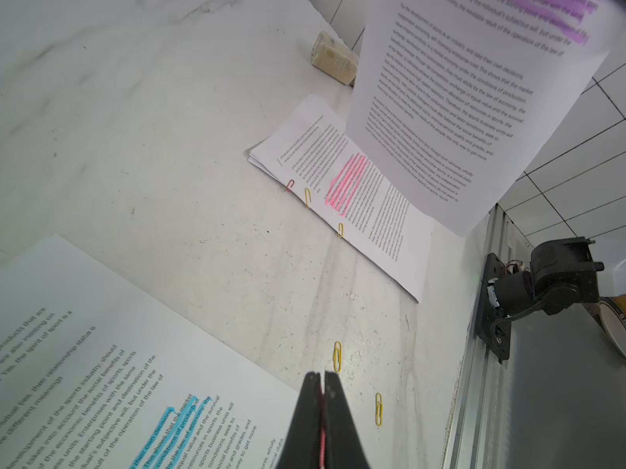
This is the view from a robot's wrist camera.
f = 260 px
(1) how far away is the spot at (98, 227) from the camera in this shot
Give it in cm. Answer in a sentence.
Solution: I'd say 22.1 cm.
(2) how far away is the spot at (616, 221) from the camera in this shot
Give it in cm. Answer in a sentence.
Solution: I'd say 54.0 cm.
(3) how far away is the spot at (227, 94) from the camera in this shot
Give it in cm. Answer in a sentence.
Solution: I'd say 35.8 cm.
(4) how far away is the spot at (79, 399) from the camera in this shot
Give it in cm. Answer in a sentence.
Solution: I'd say 17.5 cm.
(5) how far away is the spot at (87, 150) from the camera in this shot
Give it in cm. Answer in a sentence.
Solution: I'd say 24.1 cm.
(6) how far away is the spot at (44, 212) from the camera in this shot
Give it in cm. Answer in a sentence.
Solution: I'd say 20.8 cm.
